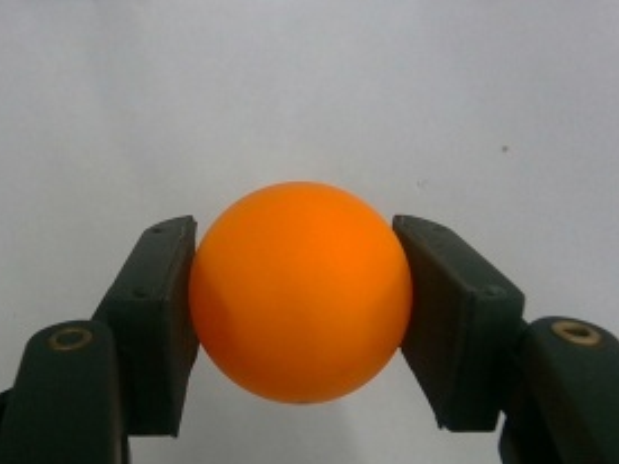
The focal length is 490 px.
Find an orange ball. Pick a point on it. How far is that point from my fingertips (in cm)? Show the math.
Where the fingertips would meet: pixel (297, 304), depth ≈ 11.2 cm
Orange ball: pixel (301, 281), depth ≈ 8.5 cm
Forward = object depth - fingertip depth = 8.5 - 11.2 = -2.7 cm
Right of the fingertips ≈ -0.1 cm
Down from the fingertips ≈ -0.6 cm
Distance = sqrt(forward^2 + right^2 + down^2) = sqrt((-2.7)^2 + (-0.1)^2 + (-0.6)^2) = 2.8 cm
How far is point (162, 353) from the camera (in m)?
0.079
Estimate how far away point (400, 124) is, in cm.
19.0
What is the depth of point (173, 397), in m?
0.082
